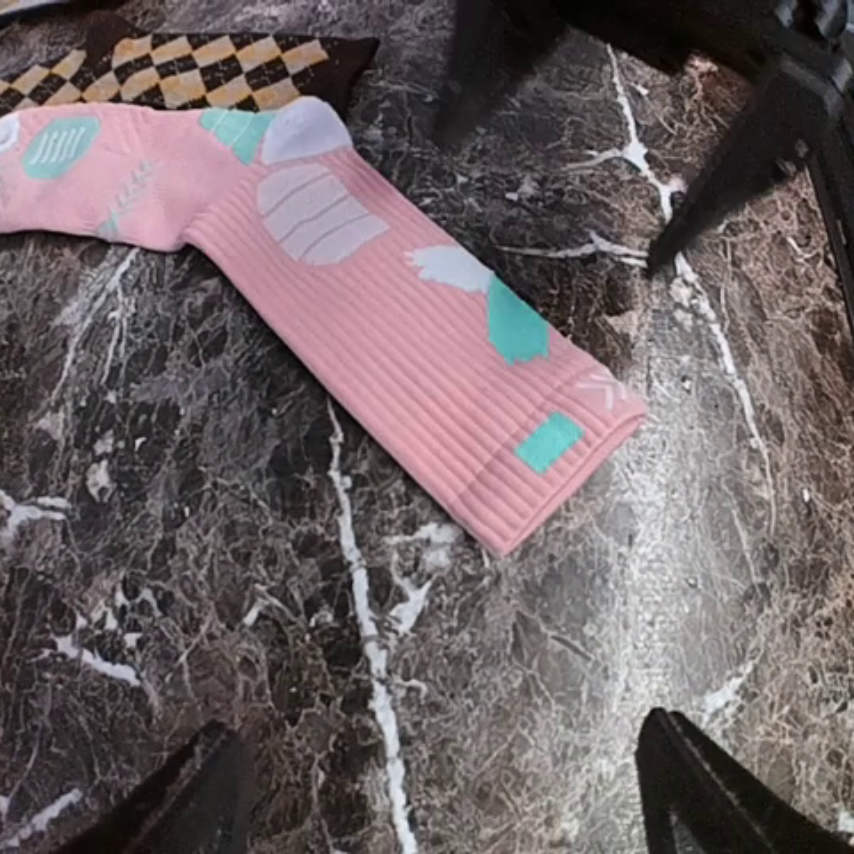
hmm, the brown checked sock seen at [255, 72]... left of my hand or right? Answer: left
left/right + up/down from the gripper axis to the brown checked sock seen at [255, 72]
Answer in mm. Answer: left: 101 millimeters, then up: 149 millimeters
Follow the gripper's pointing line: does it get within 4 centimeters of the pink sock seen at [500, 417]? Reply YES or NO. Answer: YES
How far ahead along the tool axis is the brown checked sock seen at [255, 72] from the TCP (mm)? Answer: ~277 millimeters
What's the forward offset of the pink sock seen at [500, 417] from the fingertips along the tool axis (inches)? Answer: ~5.4 inches
